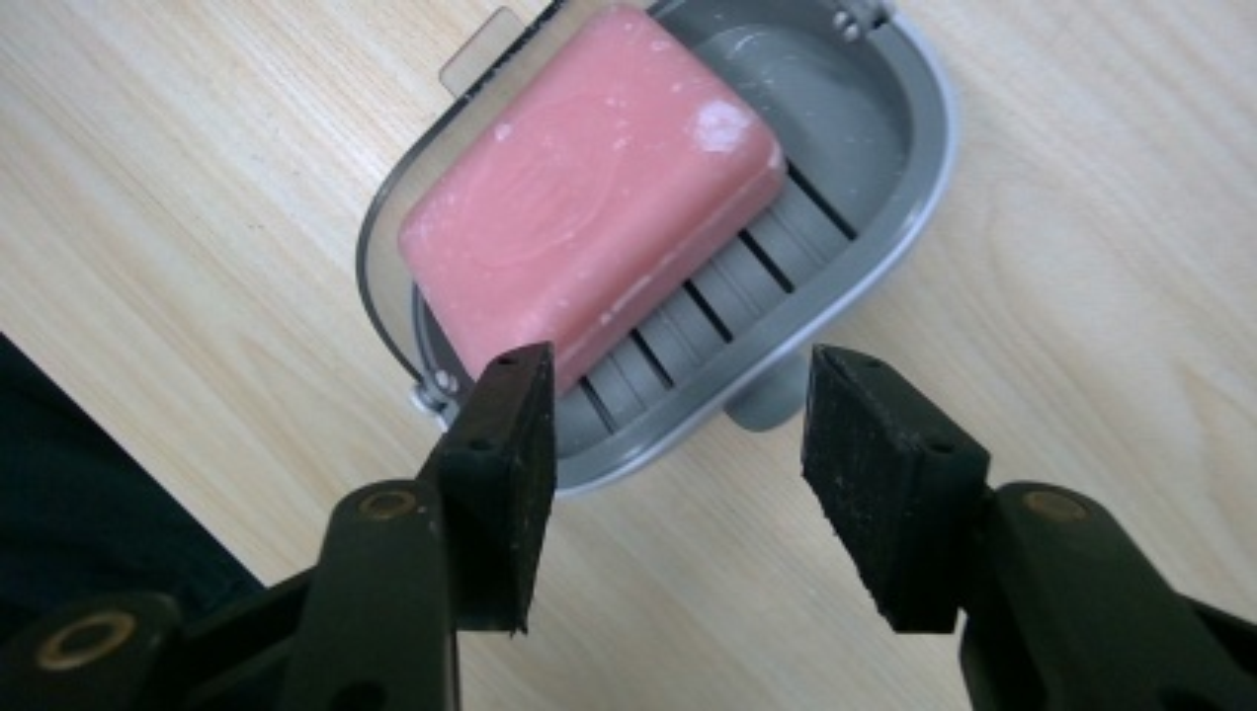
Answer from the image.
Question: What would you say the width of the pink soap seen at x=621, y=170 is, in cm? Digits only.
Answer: 5.9

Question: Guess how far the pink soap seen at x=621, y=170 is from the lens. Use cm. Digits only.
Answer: 14.8

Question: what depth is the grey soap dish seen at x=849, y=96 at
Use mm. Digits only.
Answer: 163

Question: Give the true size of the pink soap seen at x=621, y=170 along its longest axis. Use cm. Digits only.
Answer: 8.8

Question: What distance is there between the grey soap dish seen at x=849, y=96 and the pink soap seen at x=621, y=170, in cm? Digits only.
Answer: 6.4

